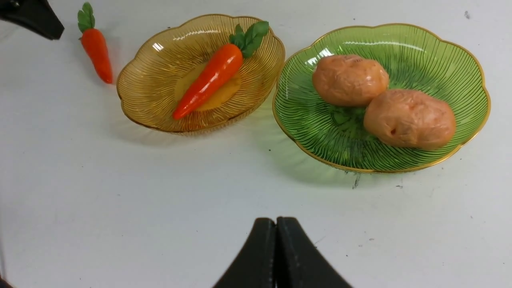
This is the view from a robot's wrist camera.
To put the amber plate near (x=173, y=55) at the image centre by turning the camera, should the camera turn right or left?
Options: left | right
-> left
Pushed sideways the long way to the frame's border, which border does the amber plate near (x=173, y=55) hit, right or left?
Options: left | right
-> right
